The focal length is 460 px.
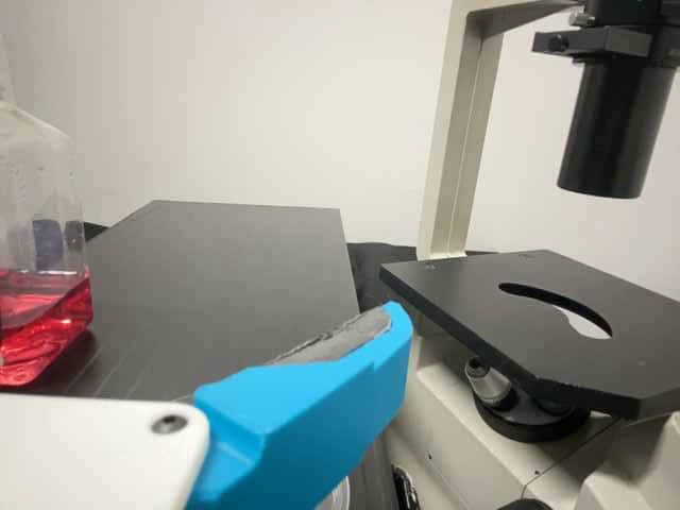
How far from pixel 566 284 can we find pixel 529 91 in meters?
0.776

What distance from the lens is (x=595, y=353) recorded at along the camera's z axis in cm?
28.3

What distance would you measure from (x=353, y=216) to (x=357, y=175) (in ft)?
0.337

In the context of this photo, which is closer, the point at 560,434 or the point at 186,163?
the point at 560,434

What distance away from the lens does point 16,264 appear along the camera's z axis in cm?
23.0

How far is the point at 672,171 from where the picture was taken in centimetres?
106.5

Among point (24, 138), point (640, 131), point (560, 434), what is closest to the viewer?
point (24, 138)

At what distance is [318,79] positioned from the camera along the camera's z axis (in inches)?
42.03

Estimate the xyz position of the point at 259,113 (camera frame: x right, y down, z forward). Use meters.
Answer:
(-0.177, -0.334, 1.085)

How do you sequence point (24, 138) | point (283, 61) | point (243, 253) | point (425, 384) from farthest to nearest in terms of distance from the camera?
1. point (283, 61)
2. point (243, 253)
3. point (425, 384)
4. point (24, 138)

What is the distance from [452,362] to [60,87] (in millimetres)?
1058

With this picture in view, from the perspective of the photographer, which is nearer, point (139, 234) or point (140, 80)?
point (139, 234)

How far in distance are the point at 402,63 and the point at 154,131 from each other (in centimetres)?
59.5

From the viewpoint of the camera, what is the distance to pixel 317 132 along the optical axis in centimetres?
110.5

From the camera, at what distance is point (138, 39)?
3.365ft

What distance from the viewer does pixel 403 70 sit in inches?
42.19

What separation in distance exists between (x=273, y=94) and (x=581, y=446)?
951 mm

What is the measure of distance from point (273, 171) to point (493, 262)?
0.745 m

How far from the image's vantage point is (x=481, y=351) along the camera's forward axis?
290 millimetres

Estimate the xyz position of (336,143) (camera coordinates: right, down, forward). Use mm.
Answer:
(2, -271, 1116)

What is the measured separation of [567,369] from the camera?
25.9 centimetres

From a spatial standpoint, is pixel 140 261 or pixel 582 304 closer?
pixel 582 304

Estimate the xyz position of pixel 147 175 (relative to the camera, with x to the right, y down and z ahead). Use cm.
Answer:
(-45.5, -19.4, 112.5)
